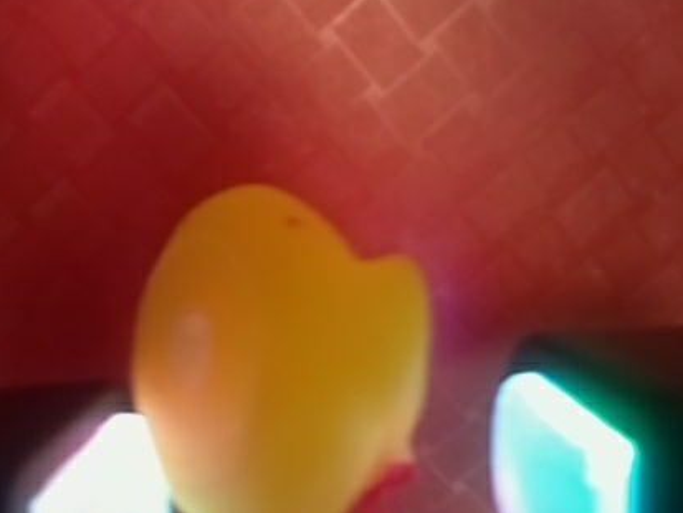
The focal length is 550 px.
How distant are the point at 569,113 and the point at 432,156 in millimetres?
18

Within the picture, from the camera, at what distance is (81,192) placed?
62 mm

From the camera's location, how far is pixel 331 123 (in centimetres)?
6.3

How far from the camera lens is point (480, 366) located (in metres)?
0.073

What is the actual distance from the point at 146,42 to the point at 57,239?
0.084 feet

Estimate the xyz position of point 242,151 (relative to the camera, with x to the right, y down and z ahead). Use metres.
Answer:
(-0.012, -0.012, 0.063)

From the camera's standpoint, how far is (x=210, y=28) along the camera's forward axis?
2.32 inches

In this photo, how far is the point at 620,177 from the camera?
0.067 m

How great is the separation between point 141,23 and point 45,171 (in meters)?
0.020

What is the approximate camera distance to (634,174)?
0.222 feet

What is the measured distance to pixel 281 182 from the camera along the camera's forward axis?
6.4 centimetres

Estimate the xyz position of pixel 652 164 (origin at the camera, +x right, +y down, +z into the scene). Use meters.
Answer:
(0.039, -0.011, 0.067)

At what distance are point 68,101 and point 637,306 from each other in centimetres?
7.5

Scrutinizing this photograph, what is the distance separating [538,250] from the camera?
2.72 inches

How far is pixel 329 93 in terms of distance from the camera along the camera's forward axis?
2.44 inches

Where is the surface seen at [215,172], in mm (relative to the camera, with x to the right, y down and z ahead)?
(-15, -10, 63)

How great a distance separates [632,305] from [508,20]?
0.132 ft

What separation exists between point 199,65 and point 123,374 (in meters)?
0.040
